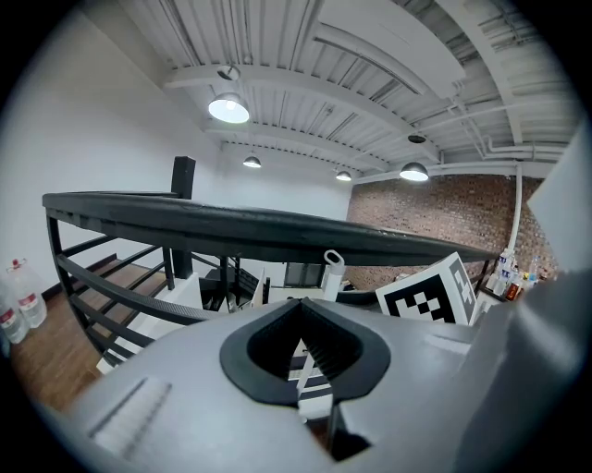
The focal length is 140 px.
Q: Relative to the spot at <379, 161>, how far back does the spot at <363, 281> sit? Roughly is fine. Answer in a sentence.
A: Compared with the spot at <379, 161>, the spot at <363, 281> is farther from the lens by 0.7 m.
Q: For the spot at <232, 295> and the spot at <406, 200>, whose distance to the camera is larger? Answer in a sentence.
A: Between the spot at <232, 295> and the spot at <406, 200>, the greater distance from the camera belongs to the spot at <232, 295>.
Q: Guess how far the spot at <303, 110> is from the lens. Roughly is fine. Answer in a sentence.
A: In this image, the depth of the spot at <303, 110> is roughly 2.4 m.
